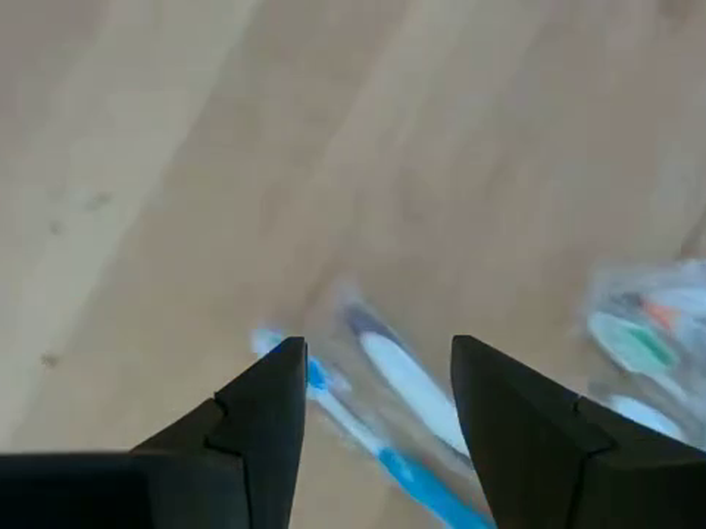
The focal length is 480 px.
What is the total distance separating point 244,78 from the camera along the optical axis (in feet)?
0.57

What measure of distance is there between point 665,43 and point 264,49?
15.1 centimetres

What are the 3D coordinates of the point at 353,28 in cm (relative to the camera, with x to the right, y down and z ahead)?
(0.0, -8.7, 17.5)

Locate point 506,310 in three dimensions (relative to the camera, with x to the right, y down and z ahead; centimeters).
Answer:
(5.9, 1.8, 18.6)

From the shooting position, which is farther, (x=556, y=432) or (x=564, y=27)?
(x=564, y=27)

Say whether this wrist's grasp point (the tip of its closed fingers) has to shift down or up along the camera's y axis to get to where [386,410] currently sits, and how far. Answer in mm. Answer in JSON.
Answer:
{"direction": "down", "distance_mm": 37}

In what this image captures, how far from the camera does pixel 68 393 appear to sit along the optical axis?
17.6 cm

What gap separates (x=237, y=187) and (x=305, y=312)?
53 millimetres

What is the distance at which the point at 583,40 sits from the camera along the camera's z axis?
18.2 centimetres

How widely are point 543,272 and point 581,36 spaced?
0.295 feet

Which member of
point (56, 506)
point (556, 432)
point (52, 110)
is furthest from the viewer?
point (52, 110)

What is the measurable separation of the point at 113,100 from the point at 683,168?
217 mm

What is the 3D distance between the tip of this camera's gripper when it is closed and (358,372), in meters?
0.08

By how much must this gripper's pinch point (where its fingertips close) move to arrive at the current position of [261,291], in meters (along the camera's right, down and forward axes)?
(-0.040, -0.010, 0.069)

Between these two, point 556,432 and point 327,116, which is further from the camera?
point 327,116

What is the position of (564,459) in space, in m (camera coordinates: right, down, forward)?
(0.028, 0.026, 0.064)

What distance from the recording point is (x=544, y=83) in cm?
18.2

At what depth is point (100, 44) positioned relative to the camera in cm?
16.9

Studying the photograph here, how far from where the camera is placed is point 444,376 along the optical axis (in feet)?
0.61

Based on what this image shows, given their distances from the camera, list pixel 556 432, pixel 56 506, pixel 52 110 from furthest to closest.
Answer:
pixel 52 110, pixel 556 432, pixel 56 506

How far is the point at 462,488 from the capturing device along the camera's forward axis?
18.9cm

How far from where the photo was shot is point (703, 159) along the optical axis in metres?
0.19

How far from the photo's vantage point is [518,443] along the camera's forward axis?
0.08 meters

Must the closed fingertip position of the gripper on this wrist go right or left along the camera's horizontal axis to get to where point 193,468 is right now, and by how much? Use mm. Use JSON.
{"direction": "left", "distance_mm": 20}

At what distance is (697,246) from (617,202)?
0.04 m

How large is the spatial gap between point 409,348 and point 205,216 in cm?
9.2

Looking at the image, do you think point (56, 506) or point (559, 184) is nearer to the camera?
point (56, 506)
